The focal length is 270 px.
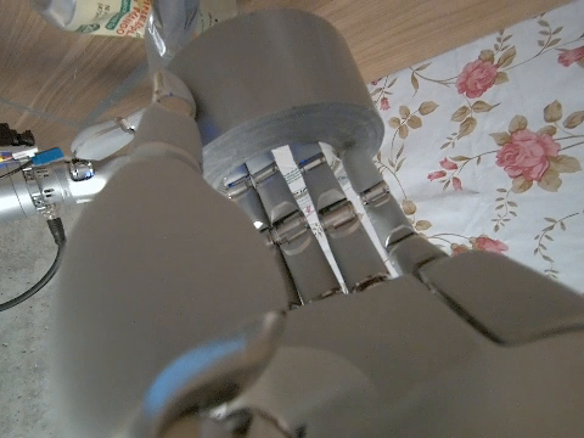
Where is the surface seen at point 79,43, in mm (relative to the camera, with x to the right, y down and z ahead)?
(-300, -228, 359)

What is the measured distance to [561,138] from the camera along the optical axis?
1.176 feet

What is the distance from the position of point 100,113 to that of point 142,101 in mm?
112

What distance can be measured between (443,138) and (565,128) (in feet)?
0.403

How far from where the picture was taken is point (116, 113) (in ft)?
1.750

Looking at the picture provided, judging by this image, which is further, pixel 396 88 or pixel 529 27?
pixel 396 88

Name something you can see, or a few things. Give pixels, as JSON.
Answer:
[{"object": "roll", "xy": [285, 99]}]

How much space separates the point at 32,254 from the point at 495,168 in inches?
38.96

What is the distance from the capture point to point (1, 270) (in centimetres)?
58.9

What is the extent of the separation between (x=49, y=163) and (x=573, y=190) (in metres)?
0.591

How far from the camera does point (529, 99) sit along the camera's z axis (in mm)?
379

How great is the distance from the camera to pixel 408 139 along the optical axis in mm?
456

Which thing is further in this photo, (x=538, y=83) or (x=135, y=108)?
(x=135, y=108)

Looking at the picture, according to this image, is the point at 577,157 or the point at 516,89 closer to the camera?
the point at 577,157

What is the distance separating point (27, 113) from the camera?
51.1cm

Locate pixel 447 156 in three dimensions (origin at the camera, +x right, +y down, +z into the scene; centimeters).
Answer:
(22.4, -8.4, 42.3)

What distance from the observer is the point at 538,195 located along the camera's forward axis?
36.3 centimetres

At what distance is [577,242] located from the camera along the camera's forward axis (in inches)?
13.41
